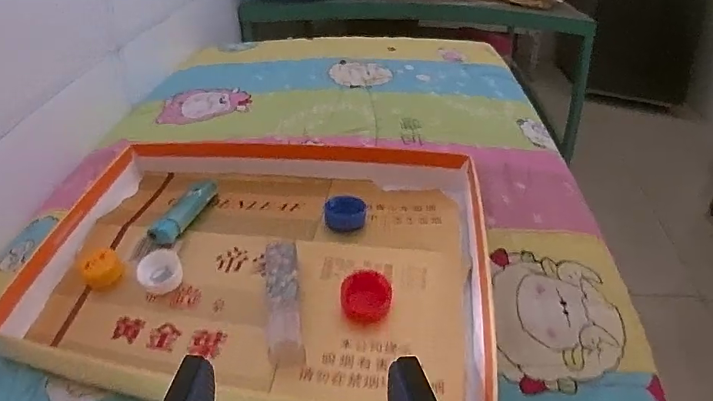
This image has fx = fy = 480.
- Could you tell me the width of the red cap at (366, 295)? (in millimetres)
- Maybe 31mm.
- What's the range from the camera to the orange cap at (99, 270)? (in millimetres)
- The camera is 308mm from the orange cap at (99, 270).
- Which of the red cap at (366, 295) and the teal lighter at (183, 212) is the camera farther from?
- Looks like the teal lighter.
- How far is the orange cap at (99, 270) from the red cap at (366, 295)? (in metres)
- About 0.181m apart.
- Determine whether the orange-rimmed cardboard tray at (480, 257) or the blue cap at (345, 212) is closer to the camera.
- That's the orange-rimmed cardboard tray.
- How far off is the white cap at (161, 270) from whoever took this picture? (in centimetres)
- Roughly 31.3cm from the viewpoint.
